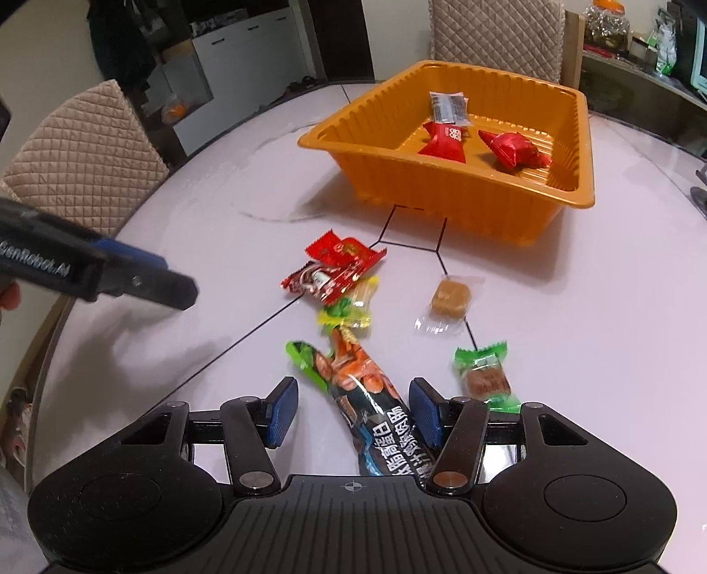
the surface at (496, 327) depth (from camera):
19 centimetres
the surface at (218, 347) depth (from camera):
22 centimetres
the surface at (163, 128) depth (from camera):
162 centimetres
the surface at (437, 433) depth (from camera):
10 centimetres
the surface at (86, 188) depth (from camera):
64 centimetres
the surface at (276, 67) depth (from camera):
217 centimetres
